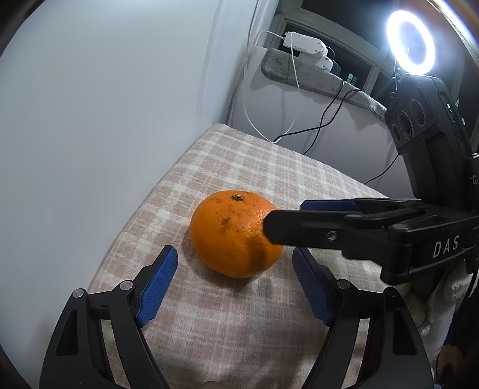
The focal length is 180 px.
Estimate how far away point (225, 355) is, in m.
0.088
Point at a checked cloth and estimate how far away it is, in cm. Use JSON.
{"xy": [269, 168], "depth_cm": 27.1}
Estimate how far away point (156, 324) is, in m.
0.092
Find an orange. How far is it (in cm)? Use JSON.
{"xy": [235, 235], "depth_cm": 10.9}
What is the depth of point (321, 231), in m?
0.077
